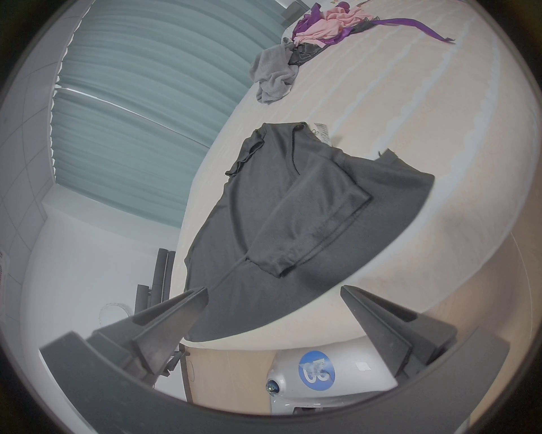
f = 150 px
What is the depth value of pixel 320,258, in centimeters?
around 13.1 cm
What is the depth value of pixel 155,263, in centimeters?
around 185.4 cm
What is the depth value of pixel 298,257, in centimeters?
around 14.7 cm
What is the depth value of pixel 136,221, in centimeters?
around 192.2 cm
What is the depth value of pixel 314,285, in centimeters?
around 12.7 cm
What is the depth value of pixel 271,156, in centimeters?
around 26.1 cm
